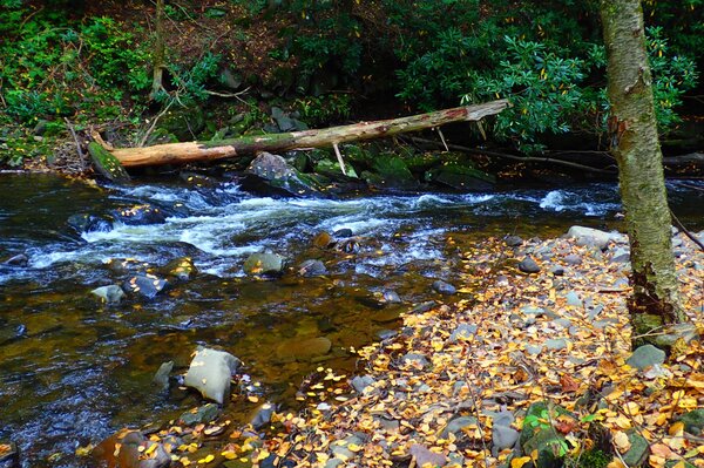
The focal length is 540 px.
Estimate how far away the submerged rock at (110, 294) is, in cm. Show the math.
Edge pixels: (91, 293), (122, 288)
Real size ≈ 35.7 cm
Size in the image = √((122 − 91)² + (293 − 288)²) = 31 px
Depth = focal length × real size ÷ size in the image = 540 × 35.7 ÷ 31 = 621.9 cm
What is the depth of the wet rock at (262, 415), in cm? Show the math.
Edge pixels: (271, 403), (254, 428)
Real size ≈ 23.7 cm
Size in the image = √((271 − 254)² + (428 − 403)²) = 30 px
Depth = focal length × real size ÷ size in the image = 540 × 23.7 ÷ 30 = 426.6 cm
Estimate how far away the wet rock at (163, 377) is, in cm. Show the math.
Edge pixels: (168, 360), (162, 390)
Real size ≈ 26.0 cm
Size in the image = √((168 − 162)² + (390 − 360)²) = 31 px
Depth = focal length × real size ÷ size in the image = 540 × 26.0 ÷ 31 = 452.9 cm
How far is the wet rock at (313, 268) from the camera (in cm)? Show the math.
Edge pixels: (298, 270), (326, 268)
Real size ≈ 37.5 cm
Size in the image = √((326 − 298)² + (270 − 268)²) = 28 px
Depth = focal length × real size ÷ size in the image = 540 × 37.5 ÷ 28 = 723.2 cm
